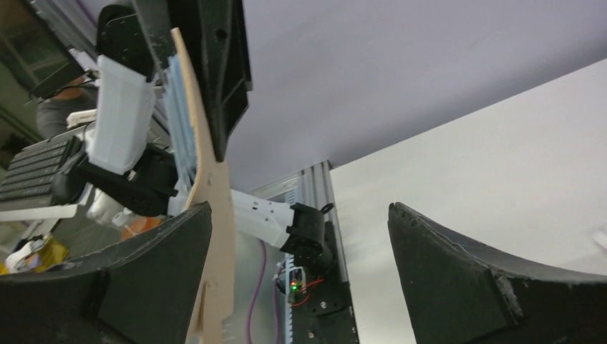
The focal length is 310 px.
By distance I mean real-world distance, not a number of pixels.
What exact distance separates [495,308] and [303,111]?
2.306 ft

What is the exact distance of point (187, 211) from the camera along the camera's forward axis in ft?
0.423

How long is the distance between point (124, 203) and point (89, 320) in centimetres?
45.1

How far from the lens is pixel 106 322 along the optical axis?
70 mm

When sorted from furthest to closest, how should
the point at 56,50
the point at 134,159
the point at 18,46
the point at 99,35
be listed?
the point at 18,46 > the point at 56,50 > the point at 134,159 > the point at 99,35

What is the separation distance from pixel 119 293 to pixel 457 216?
580 mm

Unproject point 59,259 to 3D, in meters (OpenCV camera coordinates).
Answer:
(-2.285, 0.810, 2.892)

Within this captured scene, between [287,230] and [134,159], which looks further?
[287,230]

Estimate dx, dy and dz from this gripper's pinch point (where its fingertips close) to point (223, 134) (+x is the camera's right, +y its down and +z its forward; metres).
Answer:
(-0.051, -0.043, 0.057)

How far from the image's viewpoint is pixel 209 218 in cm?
14.4

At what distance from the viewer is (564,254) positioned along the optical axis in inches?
17.21

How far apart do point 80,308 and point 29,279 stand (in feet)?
0.042

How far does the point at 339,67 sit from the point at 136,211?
1.608 feet

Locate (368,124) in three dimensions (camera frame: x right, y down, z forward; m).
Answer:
(0.168, -0.122, 0.774)

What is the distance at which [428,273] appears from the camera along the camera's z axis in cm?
10.1

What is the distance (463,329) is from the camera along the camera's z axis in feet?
0.263

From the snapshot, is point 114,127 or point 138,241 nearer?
point 138,241

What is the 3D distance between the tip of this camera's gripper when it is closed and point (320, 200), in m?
0.600

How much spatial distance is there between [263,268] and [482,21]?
0.689 meters

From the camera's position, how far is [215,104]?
19.7 centimetres

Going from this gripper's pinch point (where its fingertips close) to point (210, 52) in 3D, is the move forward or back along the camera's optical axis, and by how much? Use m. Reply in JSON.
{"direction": "forward", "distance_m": 0.050}

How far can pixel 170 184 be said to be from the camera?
0.469 meters

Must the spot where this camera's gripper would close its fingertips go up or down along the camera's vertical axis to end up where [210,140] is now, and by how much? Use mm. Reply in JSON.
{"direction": "up", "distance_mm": 36}

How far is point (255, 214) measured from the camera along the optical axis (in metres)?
0.503

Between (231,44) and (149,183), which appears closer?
(231,44)

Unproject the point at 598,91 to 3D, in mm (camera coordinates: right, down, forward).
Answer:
(576, -159, 598)

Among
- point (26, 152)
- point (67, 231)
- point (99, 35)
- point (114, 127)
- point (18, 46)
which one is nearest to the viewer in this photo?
point (99, 35)
